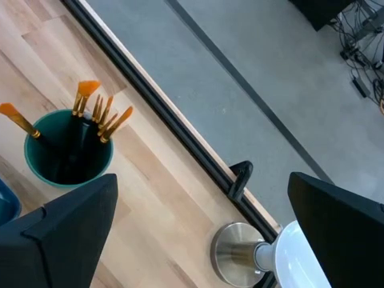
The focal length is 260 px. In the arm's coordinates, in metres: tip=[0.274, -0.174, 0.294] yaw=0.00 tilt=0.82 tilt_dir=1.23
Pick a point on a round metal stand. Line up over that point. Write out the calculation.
Round metal stand: at (247, 250)
Spot straight below the gripper: (121, 232)
Error right in the image: about 0.182 m
Error up in the image: about -0.024 m
Image right, in the arm's axes = (cos(yaw), sin(yaw)) = (cos(0.00), sin(0.00)) = (1.000, 0.000)
Image up, in the arm's axes = (-sin(yaw), cos(yaw)) = (0.000, 1.000)
Move = error right * image right + error up * image up = 0.182 * (1.000, 0.000) + (-0.024) * (0.000, 1.000) = (0.182, -0.024) m
Goal = tip + move = (0.274, -0.174) + (0.182, -0.024) = (0.456, -0.198) m
Distance to move = sqrt(0.182^2 + (-0.024)^2) = 0.184 m
Lined up before the move (within 0.02 m)? 0.184 >= 0.02, so no
